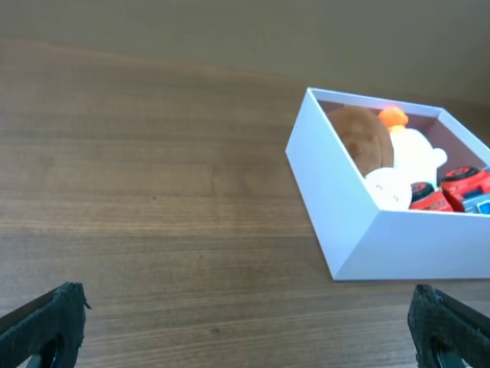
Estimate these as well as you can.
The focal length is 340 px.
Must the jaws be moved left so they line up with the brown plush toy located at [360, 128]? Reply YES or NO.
NO.
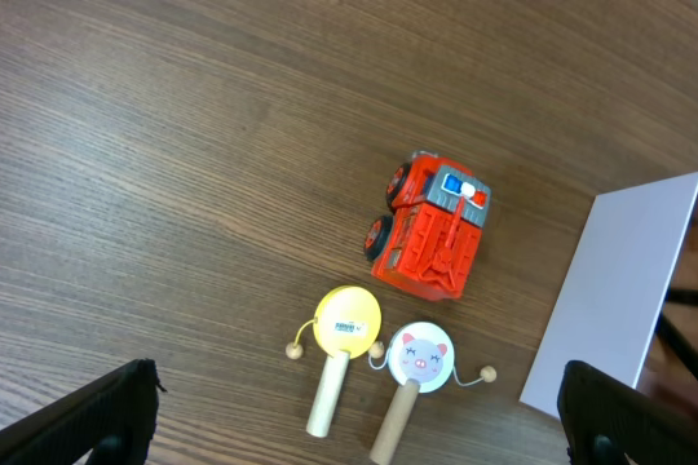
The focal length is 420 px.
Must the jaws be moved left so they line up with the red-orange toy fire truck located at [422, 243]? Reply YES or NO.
NO.
